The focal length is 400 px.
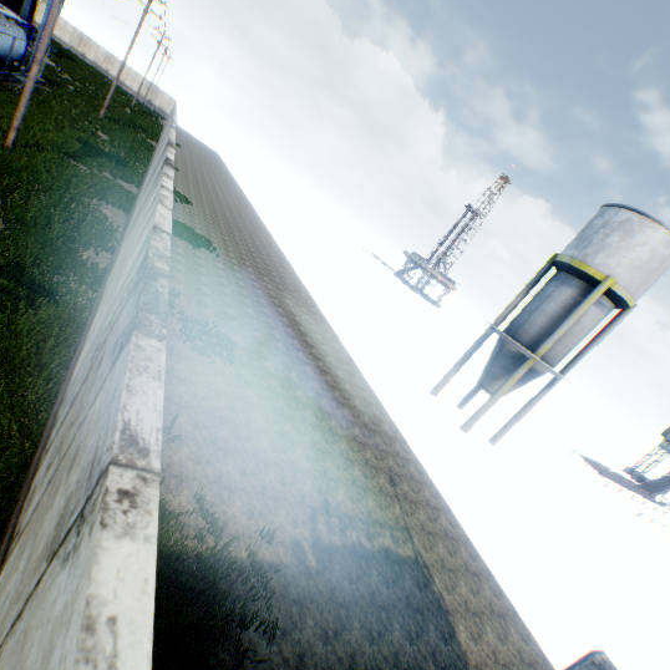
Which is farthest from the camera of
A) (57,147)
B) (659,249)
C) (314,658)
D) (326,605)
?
(659,249)

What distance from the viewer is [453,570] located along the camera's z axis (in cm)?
966

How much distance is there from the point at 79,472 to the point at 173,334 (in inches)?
361

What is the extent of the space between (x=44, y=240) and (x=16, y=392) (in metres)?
6.52

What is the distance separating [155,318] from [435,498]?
11.7 meters

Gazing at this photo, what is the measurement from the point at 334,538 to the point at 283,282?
17.9 meters

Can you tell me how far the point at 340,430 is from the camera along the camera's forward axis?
12.2m

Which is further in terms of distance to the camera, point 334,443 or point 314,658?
point 334,443

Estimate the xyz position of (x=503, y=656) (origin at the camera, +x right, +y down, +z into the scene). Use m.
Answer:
(3.47, 6.70, 8.16)

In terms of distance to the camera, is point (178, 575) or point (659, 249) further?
point (659, 249)

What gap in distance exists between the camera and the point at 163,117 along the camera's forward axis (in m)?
69.1

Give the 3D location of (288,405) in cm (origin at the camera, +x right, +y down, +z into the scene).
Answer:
(-140, 207, 1142)

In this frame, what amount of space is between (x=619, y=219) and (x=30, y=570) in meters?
23.3

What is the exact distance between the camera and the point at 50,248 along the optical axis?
999 cm

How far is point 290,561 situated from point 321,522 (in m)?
1.44

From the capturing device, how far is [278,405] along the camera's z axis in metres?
11.1

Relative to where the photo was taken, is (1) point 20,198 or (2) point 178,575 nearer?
(2) point 178,575

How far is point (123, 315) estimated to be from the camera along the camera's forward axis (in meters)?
3.36

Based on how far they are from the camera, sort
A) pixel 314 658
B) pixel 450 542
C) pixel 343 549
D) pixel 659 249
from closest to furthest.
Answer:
pixel 314 658
pixel 343 549
pixel 450 542
pixel 659 249

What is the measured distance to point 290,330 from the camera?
1721cm

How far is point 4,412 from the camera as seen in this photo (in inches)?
201

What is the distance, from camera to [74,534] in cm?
159

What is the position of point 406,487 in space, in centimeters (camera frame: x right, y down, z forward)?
(208, 456, 1176)
